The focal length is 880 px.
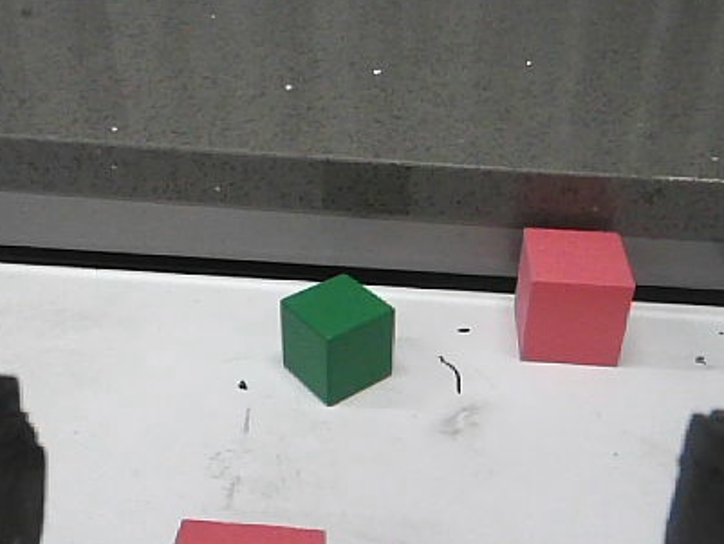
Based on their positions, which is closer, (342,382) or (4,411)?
(4,411)

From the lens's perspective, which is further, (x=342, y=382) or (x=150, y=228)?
(x=150, y=228)

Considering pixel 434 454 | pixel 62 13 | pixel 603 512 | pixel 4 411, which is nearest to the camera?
pixel 4 411

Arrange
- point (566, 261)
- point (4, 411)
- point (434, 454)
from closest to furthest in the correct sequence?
point (4, 411) < point (434, 454) < point (566, 261)

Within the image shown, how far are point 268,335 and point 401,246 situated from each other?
0.11 metres

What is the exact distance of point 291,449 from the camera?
0.47 metres

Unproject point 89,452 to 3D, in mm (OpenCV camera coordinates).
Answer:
(-143, 95, 471)

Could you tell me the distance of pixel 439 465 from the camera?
46.7 centimetres

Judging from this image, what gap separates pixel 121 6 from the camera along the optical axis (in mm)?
790

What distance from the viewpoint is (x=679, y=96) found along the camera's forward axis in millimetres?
648

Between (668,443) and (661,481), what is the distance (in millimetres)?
30

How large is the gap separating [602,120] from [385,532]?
1.087ft

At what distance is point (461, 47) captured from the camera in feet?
2.37

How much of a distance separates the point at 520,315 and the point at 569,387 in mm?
53

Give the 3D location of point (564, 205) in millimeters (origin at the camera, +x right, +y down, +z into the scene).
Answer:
(128, -42, 558)

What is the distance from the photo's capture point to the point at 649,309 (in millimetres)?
586

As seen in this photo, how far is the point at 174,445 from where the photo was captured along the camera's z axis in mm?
476

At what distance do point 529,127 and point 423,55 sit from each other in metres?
0.15

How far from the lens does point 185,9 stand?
790 mm

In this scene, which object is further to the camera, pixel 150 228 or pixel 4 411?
pixel 150 228

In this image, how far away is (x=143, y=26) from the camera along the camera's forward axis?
75.0 centimetres

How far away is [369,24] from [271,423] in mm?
413

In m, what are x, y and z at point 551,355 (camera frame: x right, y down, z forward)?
(0.115, 0.050, 0.534)
